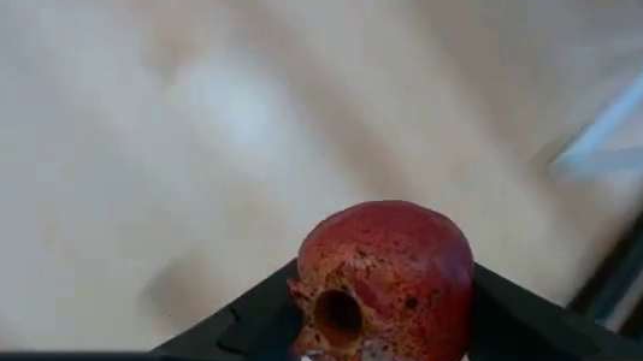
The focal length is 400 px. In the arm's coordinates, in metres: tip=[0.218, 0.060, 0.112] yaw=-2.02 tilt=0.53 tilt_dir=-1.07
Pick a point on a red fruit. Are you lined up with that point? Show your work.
Red fruit: at (379, 289)
Where the gripper would land: (383, 275)
Gap right in the image ≈ -0.014 m
Gap up in the image ≈ 0.001 m
Image right, in the arm's axes = (cos(yaw), sin(yaw)) = (cos(-2.02), sin(-2.02)) = (-0.434, -0.901)
Image up, in the arm's axes = (-sin(yaw), cos(yaw)) = (0.901, -0.434)
Move = gap right · image right + gap up · image up = -0.014 · (-0.434, -0.901) + 0.001 · (0.901, -0.434) = (0.007, 0.012) m
New position = tip + move = (0.218, 0.060) + (0.007, 0.012) = (0.225, 0.072) m
Length of the move = √(0.007² + 0.012²) = 0.014 m
Lined up (within 0.02 m)? 0.014 < 0.02, so yes
